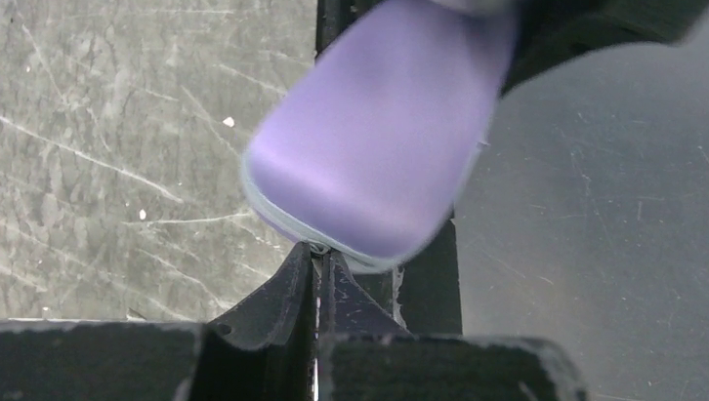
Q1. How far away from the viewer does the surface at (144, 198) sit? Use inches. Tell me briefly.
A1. Relative to the camera, the surface at (144, 198) sits at a depth of 13.3 in.

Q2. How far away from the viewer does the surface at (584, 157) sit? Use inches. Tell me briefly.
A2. Relative to the camera, the surface at (584, 157) sits at a depth of 15.9 in.

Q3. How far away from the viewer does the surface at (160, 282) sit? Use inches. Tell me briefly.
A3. Relative to the camera, the surface at (160, 282) sits at a depth of 12.6 in.

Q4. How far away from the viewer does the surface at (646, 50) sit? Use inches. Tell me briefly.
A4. Relative to the camera, the surface at (646, 50) sits at a depth of 17.9 in.

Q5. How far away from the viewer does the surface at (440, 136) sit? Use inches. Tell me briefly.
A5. Relative to the camera, the surface at (440, 136) sits at a depth of 5.5 in.

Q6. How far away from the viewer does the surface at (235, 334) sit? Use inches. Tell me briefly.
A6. Relative to the camera, the surface at (235, 334) sits at a depth of 2.9 in.

